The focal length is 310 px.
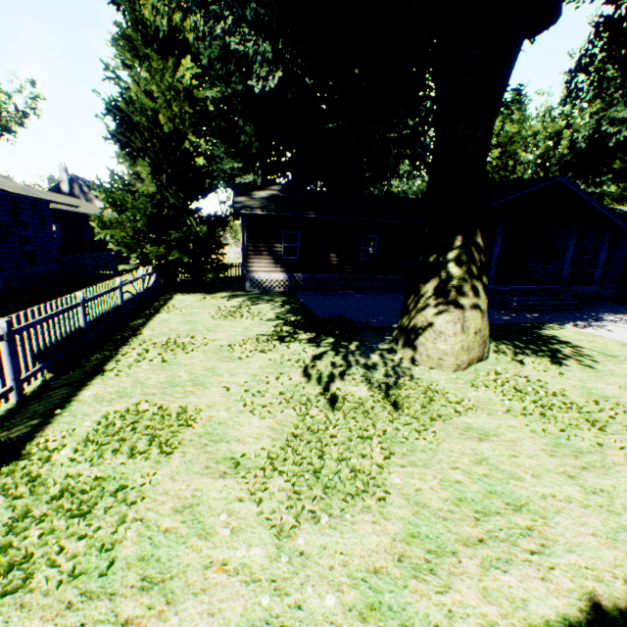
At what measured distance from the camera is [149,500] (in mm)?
3650

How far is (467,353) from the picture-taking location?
7.88 meters

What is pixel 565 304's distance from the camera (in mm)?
18391

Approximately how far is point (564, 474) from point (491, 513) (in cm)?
158

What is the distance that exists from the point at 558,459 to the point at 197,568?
16.5ft

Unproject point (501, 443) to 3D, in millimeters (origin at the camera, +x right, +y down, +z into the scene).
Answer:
(2992, 2070, 5000)

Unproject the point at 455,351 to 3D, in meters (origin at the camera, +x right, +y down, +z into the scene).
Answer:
(3.47, 0.93, 7.69)

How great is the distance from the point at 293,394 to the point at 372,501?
9.24 feet

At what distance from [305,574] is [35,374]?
6.39m

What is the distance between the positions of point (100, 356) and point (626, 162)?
44.6 meters

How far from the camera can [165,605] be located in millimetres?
2615

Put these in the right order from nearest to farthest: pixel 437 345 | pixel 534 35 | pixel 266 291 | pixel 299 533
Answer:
1. pixel 299 533
2. pixel 437 345
3. pixel 534 35
4. pixel 266 291

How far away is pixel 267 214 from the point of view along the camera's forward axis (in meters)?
16.8

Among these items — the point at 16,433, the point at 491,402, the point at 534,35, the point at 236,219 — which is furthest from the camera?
the point at 236,219

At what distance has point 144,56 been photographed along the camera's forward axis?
14031mm

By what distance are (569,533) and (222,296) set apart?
50.9 feet

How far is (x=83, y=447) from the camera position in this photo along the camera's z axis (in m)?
4.41

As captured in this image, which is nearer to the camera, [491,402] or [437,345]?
[491,402]

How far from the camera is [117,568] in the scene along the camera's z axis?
2889 millimetres

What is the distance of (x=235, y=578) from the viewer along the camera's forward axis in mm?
2848

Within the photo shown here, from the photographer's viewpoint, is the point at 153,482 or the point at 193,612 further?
the point at 153,482

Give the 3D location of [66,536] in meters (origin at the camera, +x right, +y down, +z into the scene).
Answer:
(-2.48, 2.23, 3.14)

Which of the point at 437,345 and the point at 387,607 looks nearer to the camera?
the point at 387,607
